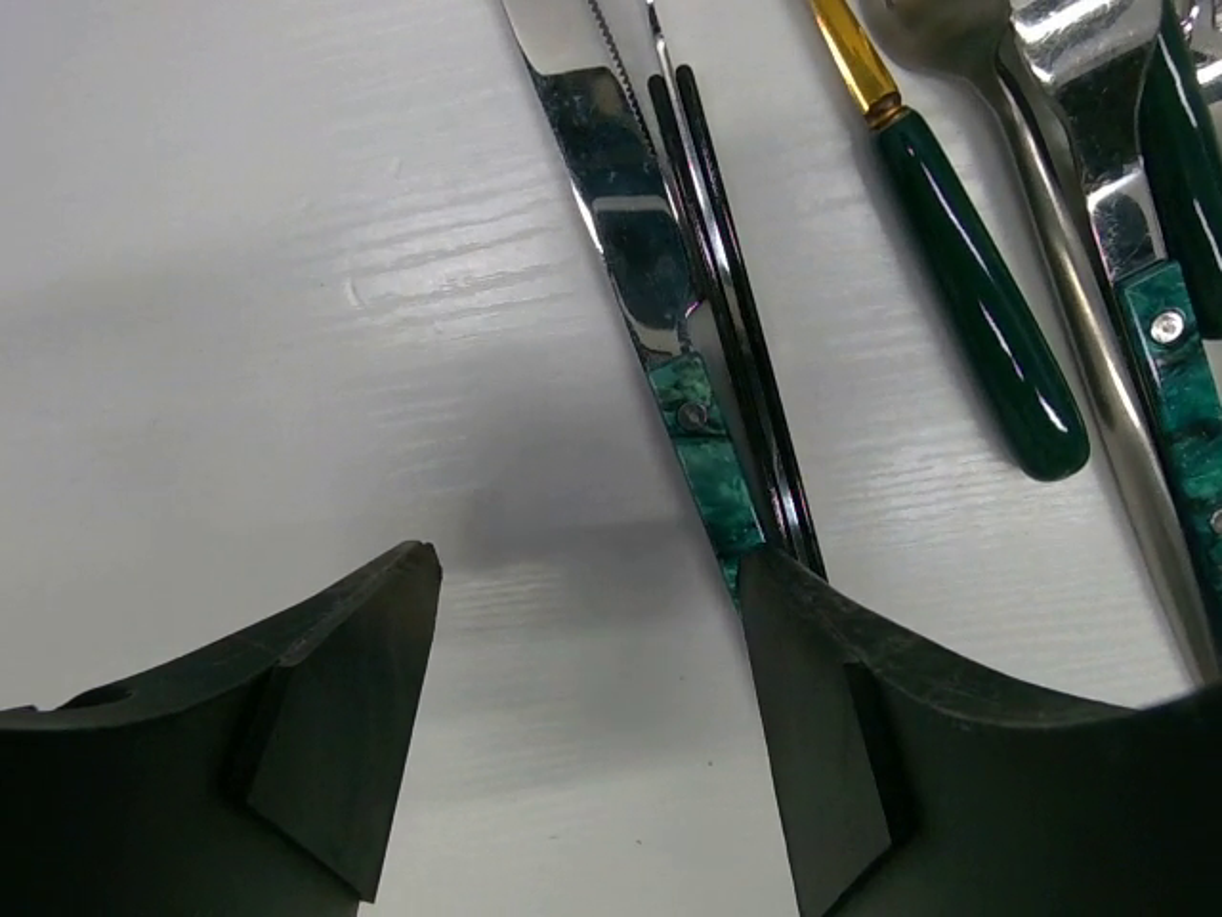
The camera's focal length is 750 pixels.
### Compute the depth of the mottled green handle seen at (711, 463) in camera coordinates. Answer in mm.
Approximately 158mm.

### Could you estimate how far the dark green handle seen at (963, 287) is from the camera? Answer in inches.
The depth is 5.6in.

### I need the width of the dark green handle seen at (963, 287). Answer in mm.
I'd say 13mm.

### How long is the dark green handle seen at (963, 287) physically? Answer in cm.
close to 8.0cm

